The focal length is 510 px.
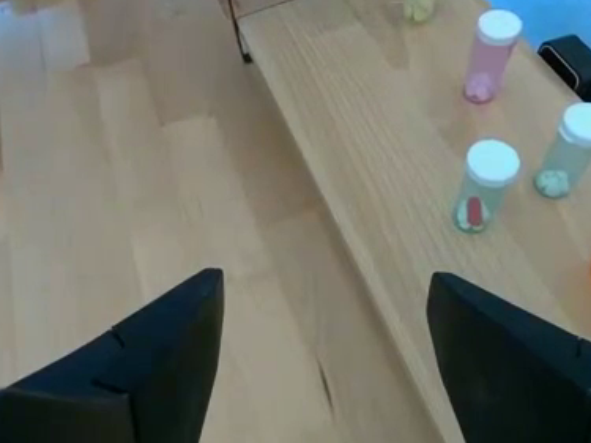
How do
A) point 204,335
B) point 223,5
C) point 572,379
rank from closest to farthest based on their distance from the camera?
point 572,379 < point 204,335 < point 223,5

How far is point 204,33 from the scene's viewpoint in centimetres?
49.9

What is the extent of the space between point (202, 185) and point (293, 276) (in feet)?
0.361

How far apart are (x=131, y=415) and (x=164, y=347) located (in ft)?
0.039

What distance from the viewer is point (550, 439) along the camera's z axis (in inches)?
2.62

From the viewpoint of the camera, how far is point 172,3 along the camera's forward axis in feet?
1.733

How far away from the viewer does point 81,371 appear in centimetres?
6.3

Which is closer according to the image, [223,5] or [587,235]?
[587,235]

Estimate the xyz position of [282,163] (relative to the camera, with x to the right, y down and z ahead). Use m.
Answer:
(-0.011, -0.047, 0.412)

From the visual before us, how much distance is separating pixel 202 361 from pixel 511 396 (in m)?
0.050

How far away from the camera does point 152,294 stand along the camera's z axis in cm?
36.5

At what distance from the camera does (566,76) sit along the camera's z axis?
14.51 inches

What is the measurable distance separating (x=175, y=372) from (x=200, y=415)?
0.021 meters

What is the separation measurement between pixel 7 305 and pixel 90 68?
24.2cm

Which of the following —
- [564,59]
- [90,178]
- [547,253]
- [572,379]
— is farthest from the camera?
[90,178]

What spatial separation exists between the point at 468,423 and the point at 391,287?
0.217 meters

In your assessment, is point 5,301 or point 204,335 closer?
point 204,335

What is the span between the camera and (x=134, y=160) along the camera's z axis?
1.400 ft

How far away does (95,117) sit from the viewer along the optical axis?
456mm

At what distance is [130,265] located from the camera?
1.237ft

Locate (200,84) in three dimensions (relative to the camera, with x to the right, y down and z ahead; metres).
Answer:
(-0.088, -0.126, 0.464)

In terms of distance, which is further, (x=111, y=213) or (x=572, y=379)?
(x=111, y=213)

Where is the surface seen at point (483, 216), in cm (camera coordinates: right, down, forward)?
(11.1, -0.3, 30.4)
